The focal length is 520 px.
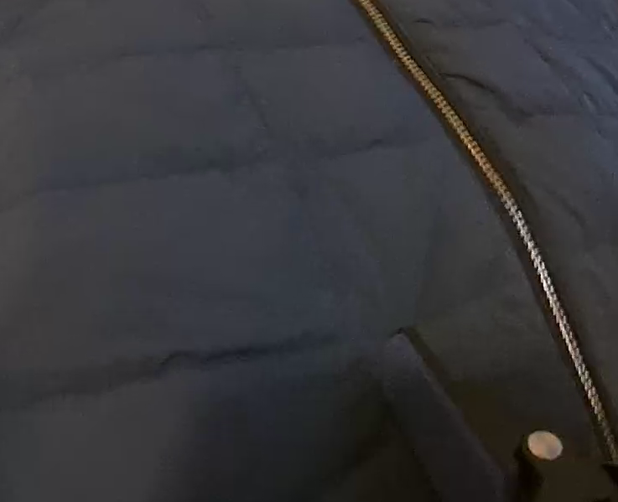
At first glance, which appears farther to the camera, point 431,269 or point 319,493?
point 431,269

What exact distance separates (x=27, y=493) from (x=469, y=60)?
20.1 centimetres

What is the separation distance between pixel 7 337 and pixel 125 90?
0.085m

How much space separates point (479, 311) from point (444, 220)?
0.029 metres

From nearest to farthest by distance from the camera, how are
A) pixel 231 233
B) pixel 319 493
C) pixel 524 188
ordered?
pixel 319 493 → pixel 231 233 → pixel 524 188

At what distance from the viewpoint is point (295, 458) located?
107 millimetres

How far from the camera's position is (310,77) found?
168mm

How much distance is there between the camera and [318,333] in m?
0.122

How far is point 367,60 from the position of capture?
7.09 inches

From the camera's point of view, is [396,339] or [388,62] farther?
[388,62]

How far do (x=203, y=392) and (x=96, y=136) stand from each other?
7.8 centimetres

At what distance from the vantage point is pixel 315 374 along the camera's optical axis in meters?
0.117

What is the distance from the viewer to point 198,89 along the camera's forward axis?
0.504 feet

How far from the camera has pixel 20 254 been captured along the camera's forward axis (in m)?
0.109

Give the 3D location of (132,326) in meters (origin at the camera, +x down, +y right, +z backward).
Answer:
(0.017, -0.039, -0.110)

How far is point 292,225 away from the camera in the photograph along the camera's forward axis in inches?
5.36

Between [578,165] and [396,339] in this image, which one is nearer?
[396,339]

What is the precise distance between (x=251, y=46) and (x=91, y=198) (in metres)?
0.084

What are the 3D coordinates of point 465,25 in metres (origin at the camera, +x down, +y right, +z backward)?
(-0.091, 0.071, -0.199)

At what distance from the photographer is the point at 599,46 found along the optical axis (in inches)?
8.76

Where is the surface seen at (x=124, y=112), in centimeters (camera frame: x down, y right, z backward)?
(-4.1, -5.3, -14.1)

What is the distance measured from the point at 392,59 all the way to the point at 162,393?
142mm

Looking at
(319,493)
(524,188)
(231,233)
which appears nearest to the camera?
(319,493)
